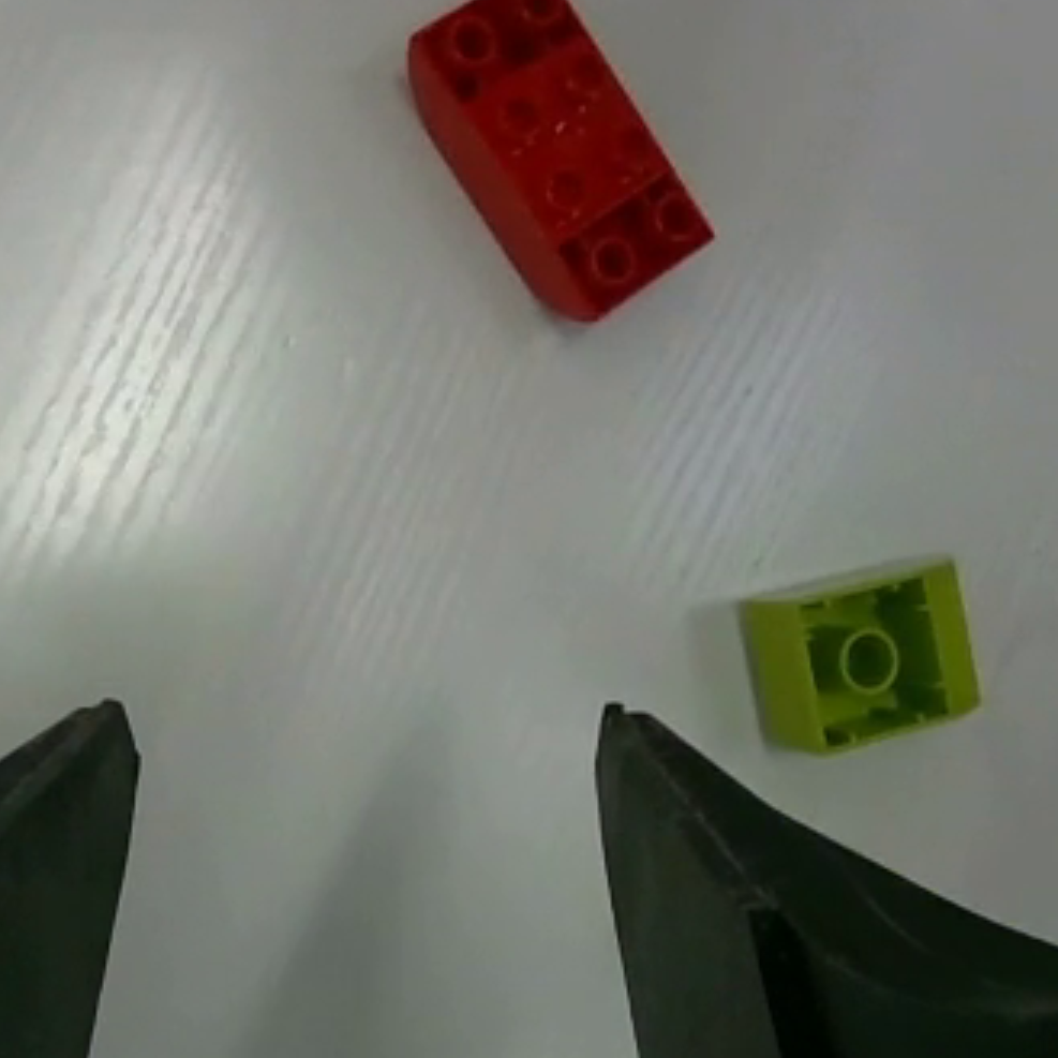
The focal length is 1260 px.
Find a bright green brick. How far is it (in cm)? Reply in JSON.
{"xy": [860, 657], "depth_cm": 25.8}
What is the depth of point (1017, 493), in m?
0.285
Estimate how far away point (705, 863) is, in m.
0.096
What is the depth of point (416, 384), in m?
0.250
